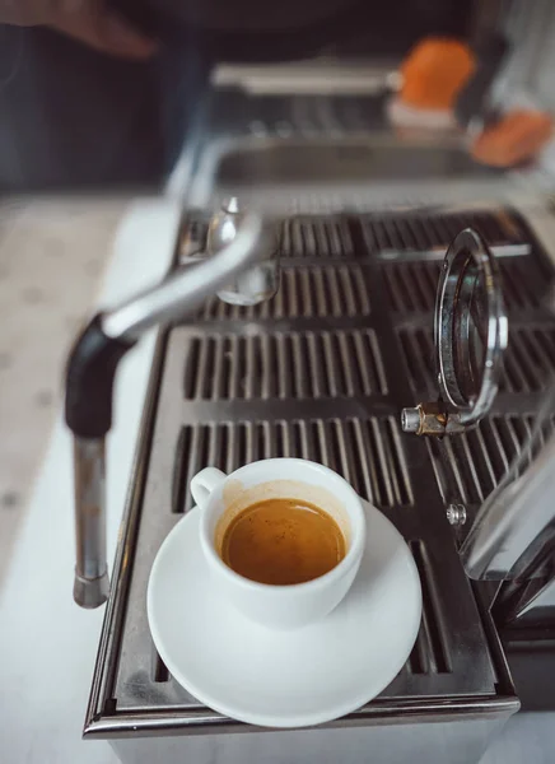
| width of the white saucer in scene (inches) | 4 |
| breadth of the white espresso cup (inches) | 3 |
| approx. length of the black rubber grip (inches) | 2 |
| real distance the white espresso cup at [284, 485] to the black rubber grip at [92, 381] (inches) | 4 |
